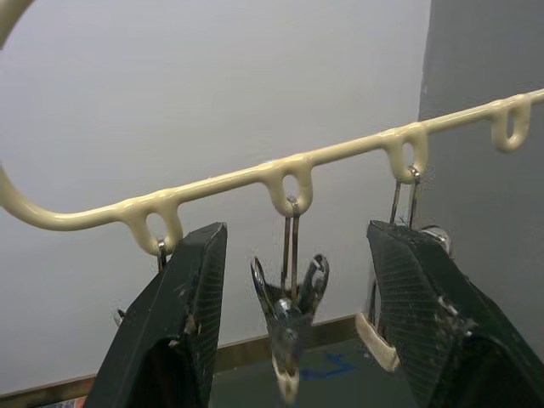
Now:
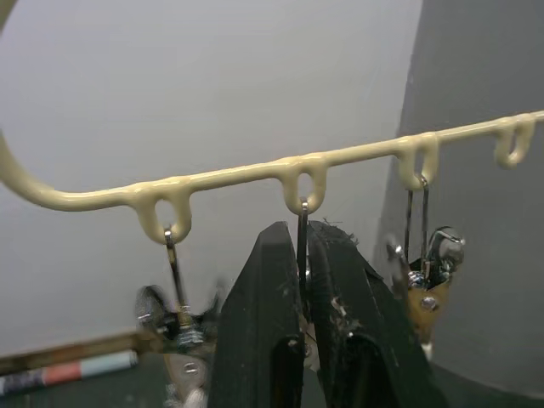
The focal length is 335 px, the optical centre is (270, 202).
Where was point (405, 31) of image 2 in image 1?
[414, 41]
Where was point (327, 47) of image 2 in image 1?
[336, 63]
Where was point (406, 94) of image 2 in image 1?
[421, 103]
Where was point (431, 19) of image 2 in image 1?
[439, 27]
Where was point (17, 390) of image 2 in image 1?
out of view
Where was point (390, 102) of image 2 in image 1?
[405, 112]
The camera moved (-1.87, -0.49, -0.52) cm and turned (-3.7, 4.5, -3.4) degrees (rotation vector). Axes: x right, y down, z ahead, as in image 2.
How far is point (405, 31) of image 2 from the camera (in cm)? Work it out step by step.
Same point in image 1: (414, 41)
Lens distortion: small
Corrected for the turn = (414, 41) rotated by (3.7, -4.5, 3.4) degrees = (398, 27)
Disparity in x = 398 - 405 = -7 px, too small to triangulate
Depth by eye ≈ 80.7 cm
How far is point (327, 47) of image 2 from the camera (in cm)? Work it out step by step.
Same point in image 1: (336, 63)
Lens distortion: small
Corrected for the turn = (336, 63) rotated by (3.7, -4.5, 3.4) degrees = (319, 43)
Disparity in x = 319 - 327 = -8 px, too small to triangulate
Depth by eye ≈ 77.8 cm
